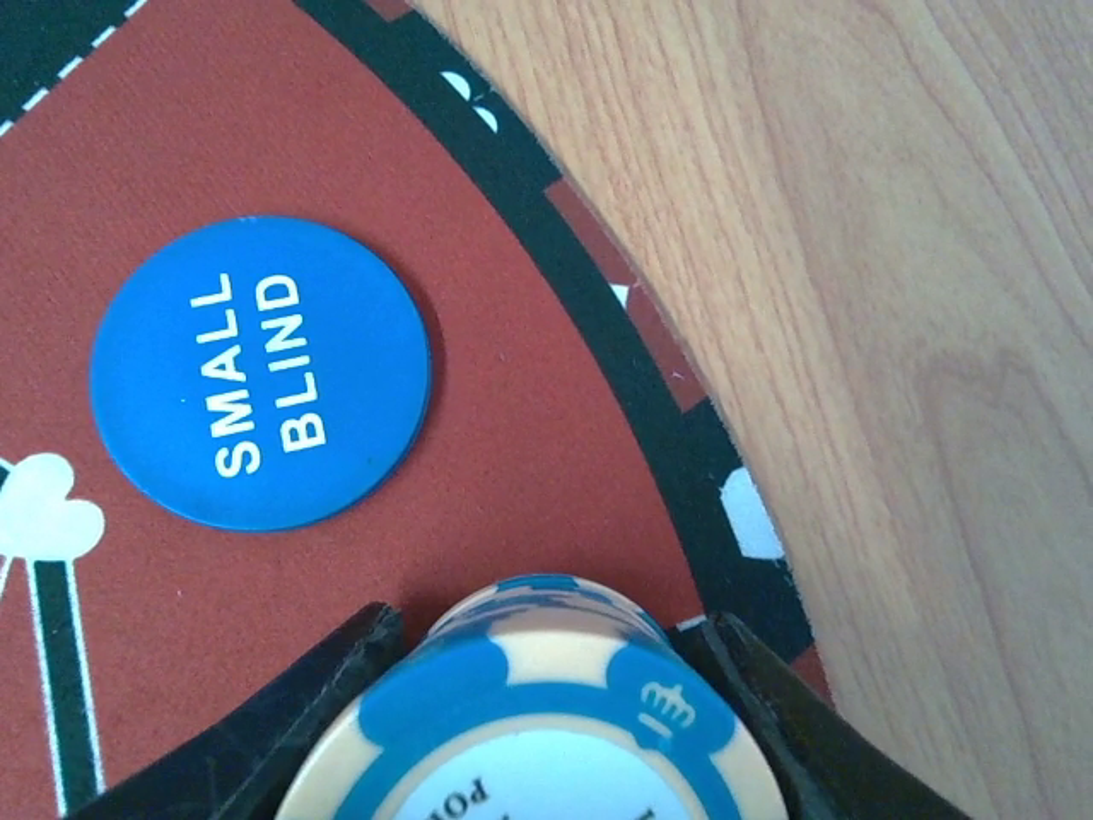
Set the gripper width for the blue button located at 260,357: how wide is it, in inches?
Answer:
It's about 1.9 in across.
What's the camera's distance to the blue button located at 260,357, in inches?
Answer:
The camera is 3.9 in from the blue button located at 260,357.
